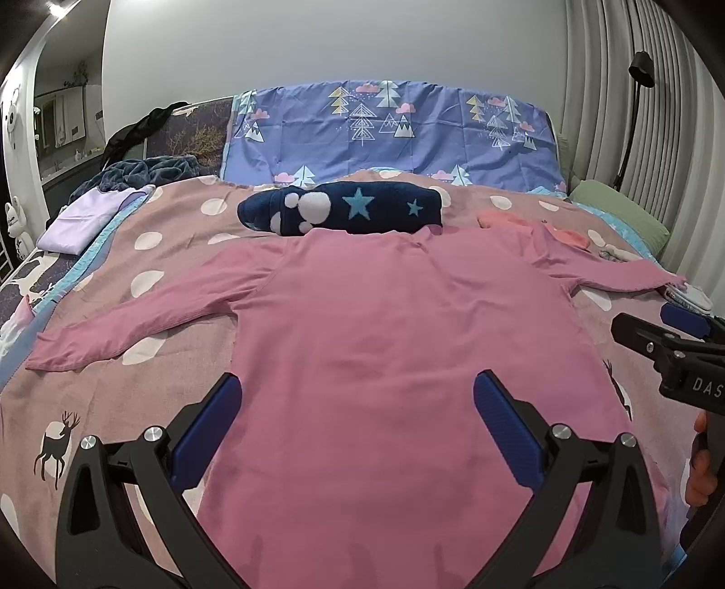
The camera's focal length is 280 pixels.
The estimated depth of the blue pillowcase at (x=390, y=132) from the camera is 950 millimeters.
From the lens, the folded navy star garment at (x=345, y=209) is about 465 millimeters away.
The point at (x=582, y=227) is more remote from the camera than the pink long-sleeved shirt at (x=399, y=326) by 349 millimeters.
